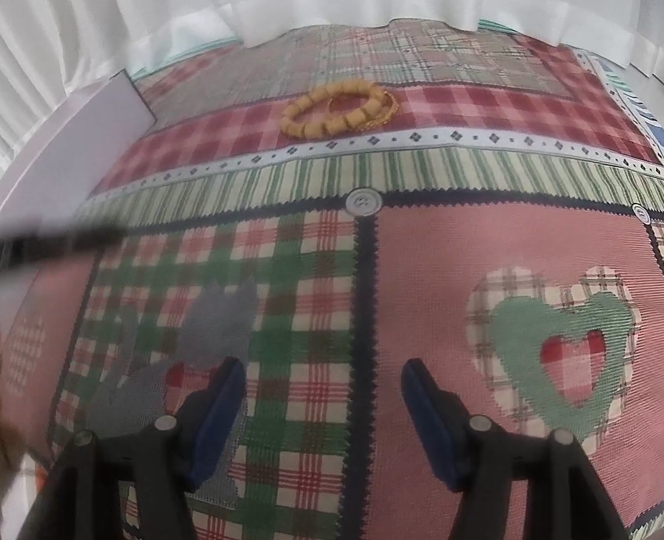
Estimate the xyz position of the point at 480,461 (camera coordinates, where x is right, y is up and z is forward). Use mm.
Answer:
(38, -47, 58)

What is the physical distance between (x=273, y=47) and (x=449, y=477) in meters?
0.525

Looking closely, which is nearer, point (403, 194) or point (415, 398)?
point (415, 398)

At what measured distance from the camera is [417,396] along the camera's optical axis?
9.5cm

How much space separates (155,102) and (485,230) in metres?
0.496

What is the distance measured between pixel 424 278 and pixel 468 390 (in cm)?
6.5

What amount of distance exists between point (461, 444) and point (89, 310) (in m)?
0.279

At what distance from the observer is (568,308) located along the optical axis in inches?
5.35

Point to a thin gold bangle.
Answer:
(389, 111)

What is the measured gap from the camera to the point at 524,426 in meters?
0.115

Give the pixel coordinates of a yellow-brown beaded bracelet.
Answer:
(337, 108)

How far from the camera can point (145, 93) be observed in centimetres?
42.3

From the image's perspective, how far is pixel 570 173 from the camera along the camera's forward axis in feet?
0.589

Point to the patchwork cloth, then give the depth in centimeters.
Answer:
(426, 285), 16.0 centimeters

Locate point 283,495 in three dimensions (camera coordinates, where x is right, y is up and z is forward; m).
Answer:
(-0.023, -0.112, 0.120)

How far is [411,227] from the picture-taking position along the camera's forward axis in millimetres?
179

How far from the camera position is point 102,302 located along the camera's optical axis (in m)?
0.202

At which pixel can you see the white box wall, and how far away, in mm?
(94, 120), 256 mm

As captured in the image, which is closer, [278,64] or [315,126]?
[315,126]

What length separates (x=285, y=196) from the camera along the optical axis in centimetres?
21.0

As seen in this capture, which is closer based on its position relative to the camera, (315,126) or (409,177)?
(409,177)
